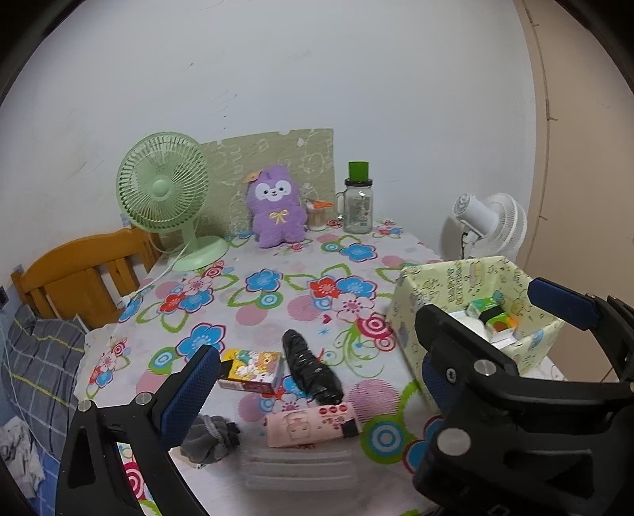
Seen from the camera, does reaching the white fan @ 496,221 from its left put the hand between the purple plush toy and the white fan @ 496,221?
yes
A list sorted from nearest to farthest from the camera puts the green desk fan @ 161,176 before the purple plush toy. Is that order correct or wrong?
correct
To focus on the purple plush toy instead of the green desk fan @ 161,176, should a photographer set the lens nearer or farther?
farther
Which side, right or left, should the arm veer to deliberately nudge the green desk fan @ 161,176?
left
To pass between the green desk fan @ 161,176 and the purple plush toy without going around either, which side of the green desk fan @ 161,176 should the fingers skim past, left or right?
right
